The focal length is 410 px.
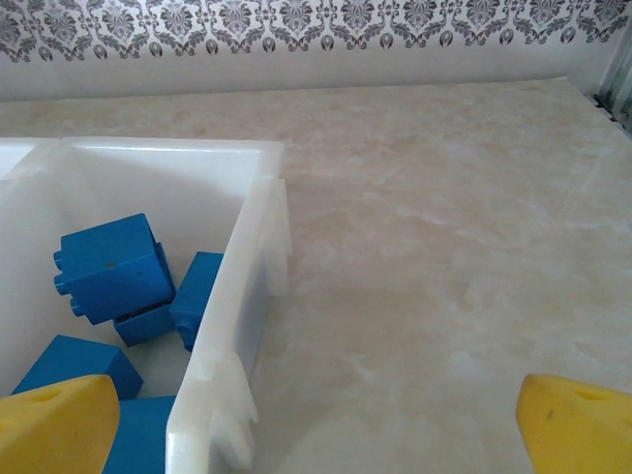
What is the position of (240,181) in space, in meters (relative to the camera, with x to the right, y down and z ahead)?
(-0.040, -0.029, 0.214)

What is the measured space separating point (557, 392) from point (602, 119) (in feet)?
1.237

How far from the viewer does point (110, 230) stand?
19.1 cm

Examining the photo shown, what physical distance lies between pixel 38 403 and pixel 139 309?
12.6 centimetres

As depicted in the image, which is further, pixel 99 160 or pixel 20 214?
pixel 99 160

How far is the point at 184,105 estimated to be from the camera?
0.419 metres

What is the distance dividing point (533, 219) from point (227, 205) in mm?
199

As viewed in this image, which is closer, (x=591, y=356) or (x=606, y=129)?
(x=591, y=356)

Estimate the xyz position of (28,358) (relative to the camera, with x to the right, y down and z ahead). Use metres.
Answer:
(-0.127, 0.054, 0.177)

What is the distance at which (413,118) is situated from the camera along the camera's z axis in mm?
376

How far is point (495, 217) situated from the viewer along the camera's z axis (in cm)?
27.3

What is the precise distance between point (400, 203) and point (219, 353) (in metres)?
0.200

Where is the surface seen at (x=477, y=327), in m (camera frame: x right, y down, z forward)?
(0.085, 0.048, 0.212)

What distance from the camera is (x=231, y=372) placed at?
0.389 ft

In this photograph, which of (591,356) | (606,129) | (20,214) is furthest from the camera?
(606,129)

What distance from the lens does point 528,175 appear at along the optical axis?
30.6 cm

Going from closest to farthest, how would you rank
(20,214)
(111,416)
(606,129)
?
(111,416)
(20,214)
(606,129)

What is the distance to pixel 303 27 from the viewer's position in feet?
1.331

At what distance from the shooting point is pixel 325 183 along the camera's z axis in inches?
12.21

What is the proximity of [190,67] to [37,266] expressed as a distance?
1.048 ft

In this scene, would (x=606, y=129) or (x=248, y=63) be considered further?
(x=248, y=63)

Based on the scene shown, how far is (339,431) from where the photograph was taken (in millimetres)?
177

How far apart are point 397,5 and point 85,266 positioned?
1.200 feet
